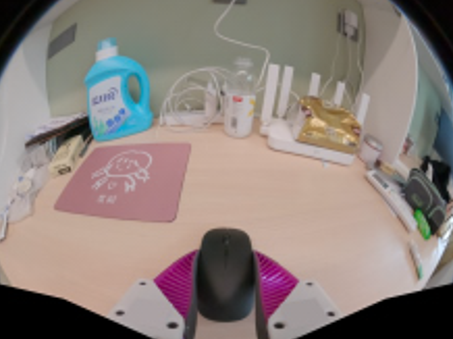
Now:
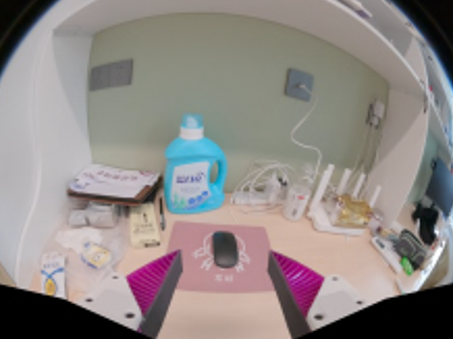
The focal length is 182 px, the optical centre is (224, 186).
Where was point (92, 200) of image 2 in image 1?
[34, 142]
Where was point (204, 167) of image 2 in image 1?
[116, 82]
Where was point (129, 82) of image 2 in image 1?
[73, 39]
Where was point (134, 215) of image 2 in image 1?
[61, 147]
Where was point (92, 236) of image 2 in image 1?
[29, 173]
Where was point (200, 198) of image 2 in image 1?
[118, 118]
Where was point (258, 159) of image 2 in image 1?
[192, 71]
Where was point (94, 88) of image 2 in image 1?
[51, 56]
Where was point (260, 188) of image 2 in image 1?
[200, 106]
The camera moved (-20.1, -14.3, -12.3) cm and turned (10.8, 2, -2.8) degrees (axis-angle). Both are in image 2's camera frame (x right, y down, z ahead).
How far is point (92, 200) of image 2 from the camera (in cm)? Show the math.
In image 1: (34, 142)
Lens distortion: too large to triangulate
Depth ≈ 39.3 cm
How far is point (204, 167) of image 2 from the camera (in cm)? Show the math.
In image 1: (116, 82)
Lens distortion: too large to triangulate
Depth ≈ 46.9 cm
